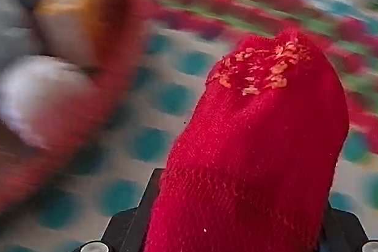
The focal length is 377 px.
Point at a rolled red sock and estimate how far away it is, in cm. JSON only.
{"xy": [254, 158], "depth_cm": 8.5}
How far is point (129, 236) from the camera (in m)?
0.08
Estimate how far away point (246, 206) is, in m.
0.08
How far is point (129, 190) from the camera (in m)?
0.19
